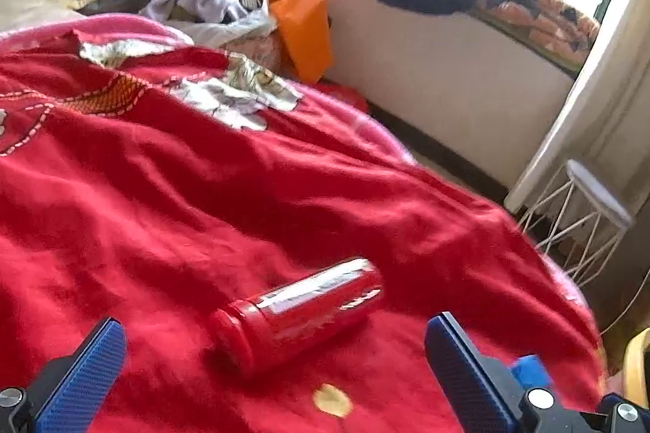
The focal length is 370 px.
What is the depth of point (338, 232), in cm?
22.2
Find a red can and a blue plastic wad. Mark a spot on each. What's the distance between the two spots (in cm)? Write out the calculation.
Red can: at (300, 316), depth ≈ 16.5 cm
Blue plastic wad: at (525, 368), depth ≈ 17.2 cm
Difference across the image ≈ 15.0 cm
Depth difference = 17.2 − 16.5 = 0.7 cm
Distance = √(difference across the image² + depth difference²) = √(15.0² + 0.7²) = 15.0 cm
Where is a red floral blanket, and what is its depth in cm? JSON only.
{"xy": [44, 224], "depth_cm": 18.2}
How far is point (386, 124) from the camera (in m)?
1.536
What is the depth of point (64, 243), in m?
0.177
